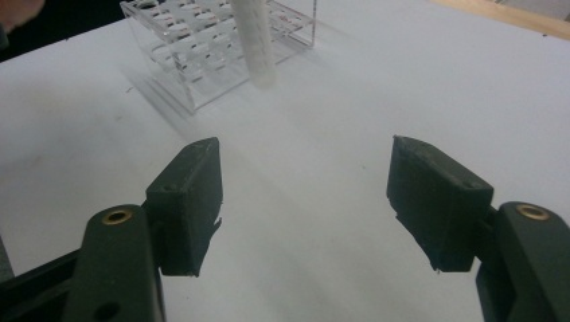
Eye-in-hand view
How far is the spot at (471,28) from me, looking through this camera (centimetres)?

It's about 33.0cm away.

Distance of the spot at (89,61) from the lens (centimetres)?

Depth: 32.2cm.

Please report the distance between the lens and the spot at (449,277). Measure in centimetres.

That's 16.3cm.

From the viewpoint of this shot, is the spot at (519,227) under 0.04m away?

no

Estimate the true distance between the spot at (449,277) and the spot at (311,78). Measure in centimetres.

20.1cm

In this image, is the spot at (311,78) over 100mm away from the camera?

yes

